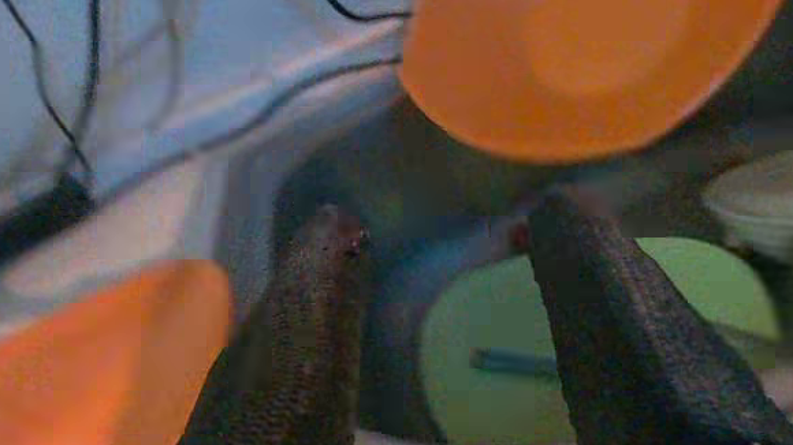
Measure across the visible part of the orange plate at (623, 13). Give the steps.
True size ≈ 18.9 cm
Edges: (417, 13), (774, 13)
Size in pixels = 774 - 417 = 357 px
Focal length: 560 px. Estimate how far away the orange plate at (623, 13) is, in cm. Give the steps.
Depth = focal length * true size / size in pixels = 560 * 18.9 / 357 = 29.6 cm
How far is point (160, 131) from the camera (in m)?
0.500
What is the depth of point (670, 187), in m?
0.495
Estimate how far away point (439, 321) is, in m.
0.448
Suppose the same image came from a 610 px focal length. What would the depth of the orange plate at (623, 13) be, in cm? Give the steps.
Depth = focal length * true size / size in pixels = 610 * 18.9 / 357 = 32.3 cm
